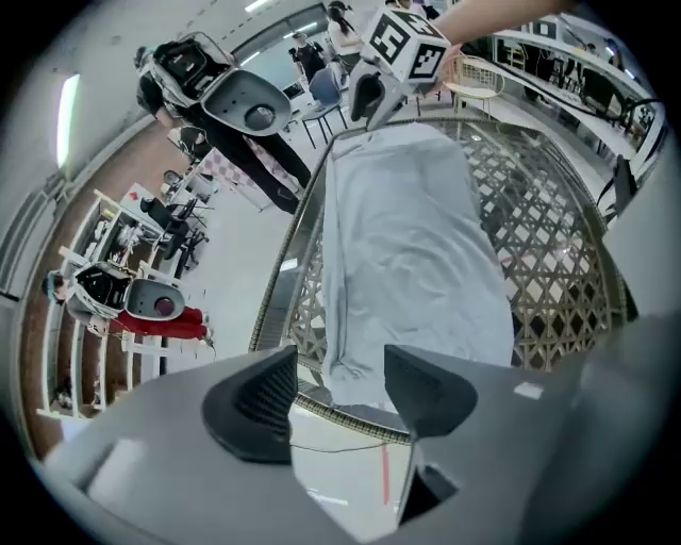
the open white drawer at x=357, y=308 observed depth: Not in the image.
depth to the pants at x=410, y=246: 21.1 cm.
